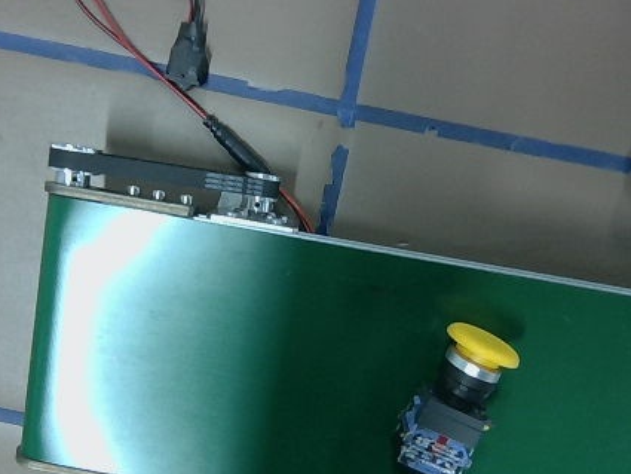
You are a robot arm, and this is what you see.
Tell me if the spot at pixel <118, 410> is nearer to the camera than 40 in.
yes
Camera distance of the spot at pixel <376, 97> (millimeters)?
424 mm
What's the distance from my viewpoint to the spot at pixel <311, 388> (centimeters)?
37.0 cm
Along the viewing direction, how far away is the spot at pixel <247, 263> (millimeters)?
362 mm
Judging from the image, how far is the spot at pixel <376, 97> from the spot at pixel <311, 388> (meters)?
0.179 m
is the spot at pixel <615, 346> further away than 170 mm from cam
yes
